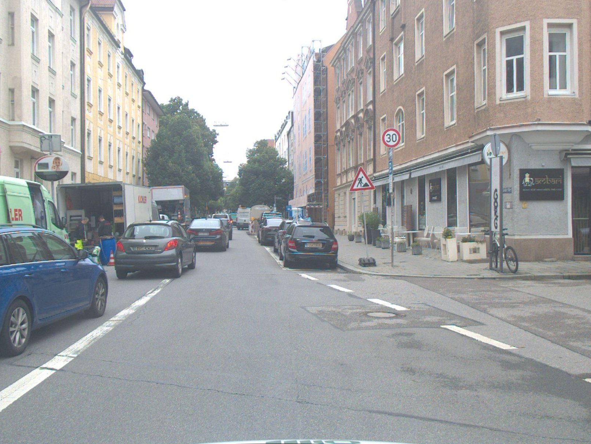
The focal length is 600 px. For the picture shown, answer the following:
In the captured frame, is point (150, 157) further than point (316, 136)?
Yes

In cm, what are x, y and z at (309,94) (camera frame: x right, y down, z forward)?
(135, -1158, 5692)

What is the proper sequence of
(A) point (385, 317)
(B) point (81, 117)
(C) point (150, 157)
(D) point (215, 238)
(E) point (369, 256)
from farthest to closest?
(C) point (150, 157), (B) point (81, 117), (D) point (215, 238), (E) point (369, 256), (A) point (385, 317)

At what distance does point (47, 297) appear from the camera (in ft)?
24.5

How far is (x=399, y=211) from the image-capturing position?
31.8 m

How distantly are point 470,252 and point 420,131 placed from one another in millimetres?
9957

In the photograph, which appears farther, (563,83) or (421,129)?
(421,129)

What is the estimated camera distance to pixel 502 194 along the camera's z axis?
15916 millimetres

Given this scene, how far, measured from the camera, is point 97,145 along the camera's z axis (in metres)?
46.7

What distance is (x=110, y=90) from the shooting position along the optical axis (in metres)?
51.6

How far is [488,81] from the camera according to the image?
18775mm

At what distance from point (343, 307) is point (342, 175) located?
3791cm

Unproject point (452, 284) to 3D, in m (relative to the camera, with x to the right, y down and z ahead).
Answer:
(3.64, 1.38, 13.93)

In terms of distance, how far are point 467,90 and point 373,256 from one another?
668cm

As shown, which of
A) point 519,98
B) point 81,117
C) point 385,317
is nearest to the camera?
point 385,317

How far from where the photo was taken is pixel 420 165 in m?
27.3

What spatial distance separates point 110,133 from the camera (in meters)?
51.4

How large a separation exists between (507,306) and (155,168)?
56.0 m

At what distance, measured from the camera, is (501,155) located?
18306 millimetres

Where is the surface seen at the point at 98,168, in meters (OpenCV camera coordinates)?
(-15.55, -3.98, 46.77)

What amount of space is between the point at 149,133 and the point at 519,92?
62.5 m

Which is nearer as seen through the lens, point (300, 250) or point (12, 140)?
point (300, 250)

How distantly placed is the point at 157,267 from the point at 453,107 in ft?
46.7
